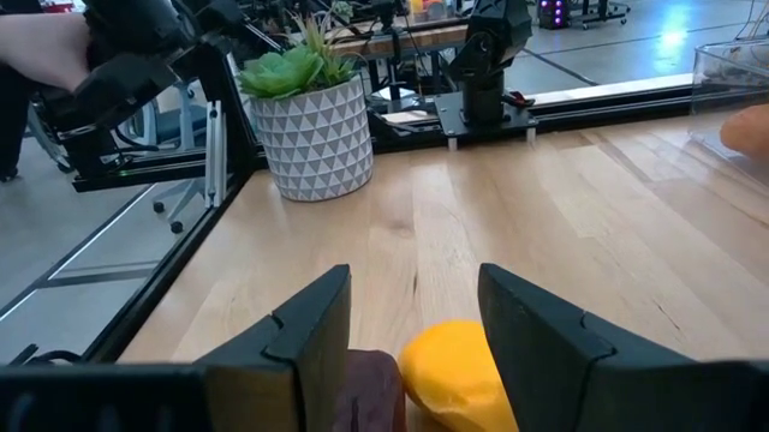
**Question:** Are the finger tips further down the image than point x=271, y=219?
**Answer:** yes

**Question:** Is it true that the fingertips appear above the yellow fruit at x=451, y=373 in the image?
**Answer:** yes

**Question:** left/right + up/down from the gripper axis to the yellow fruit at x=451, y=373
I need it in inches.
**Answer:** 0.9 in to the right, then 3.5 in down

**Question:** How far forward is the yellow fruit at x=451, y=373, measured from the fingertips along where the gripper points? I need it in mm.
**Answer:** ~58 mm

